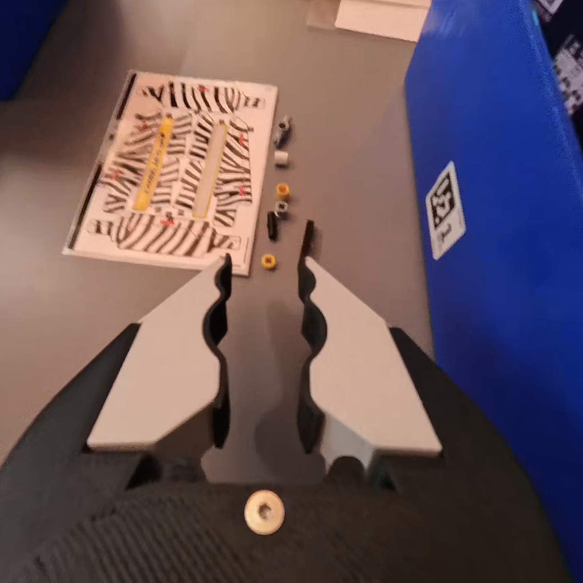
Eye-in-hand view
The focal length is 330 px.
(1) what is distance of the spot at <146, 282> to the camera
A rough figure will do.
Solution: The estimated depth of the spot at <146, 282> from the camera is 7 in.
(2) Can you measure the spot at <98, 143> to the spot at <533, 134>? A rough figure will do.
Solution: The direct distance between the spot at <98, 143> and the spot at <533, 134> works out to 9 in.
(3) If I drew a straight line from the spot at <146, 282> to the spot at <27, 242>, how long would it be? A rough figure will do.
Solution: Taking depth into account, the spot at <146, 282> and the spot at <27, 242> are 3 in apart.
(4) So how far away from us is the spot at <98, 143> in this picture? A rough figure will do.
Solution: From the lens, the spot at <98, 143> is about 8 in away.
